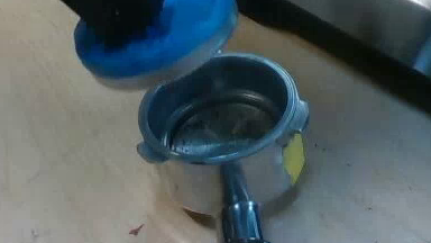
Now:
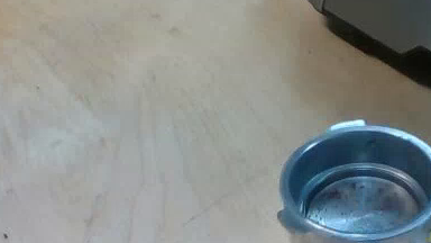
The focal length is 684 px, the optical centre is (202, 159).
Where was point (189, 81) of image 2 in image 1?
[29, 33]
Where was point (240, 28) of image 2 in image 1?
out of view
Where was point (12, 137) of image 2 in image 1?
out of view
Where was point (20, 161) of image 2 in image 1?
out of view
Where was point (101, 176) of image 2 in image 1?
out of view
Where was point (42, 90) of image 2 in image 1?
out of view
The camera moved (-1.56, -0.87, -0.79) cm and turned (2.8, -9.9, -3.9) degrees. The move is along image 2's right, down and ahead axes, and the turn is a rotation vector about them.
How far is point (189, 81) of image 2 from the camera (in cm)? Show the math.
Same point in image 1: (29, 33)
Lens distortion: small
With the camera's turn undone = (29, 33) rotated by (-2.8, 9.9, 3.9) degrees = (159, 63)
Parallax in x = 159 - 189 = -30 px
Pixels from centre = 159 - 202 = -43 px
Depth = (focal length * move right - pixels from centre * move ahead) / parallax = (684 * (-1.56) - (-43) * (-0.79)) / (-30) = (-1067.04 - 33.97) / (-30) = -1101.01 / (-30) = 36.7 cm
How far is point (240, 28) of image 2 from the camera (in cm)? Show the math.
Same point in image 1: out of view, so can't triangulate
Depth by eye: about 39.7 cm
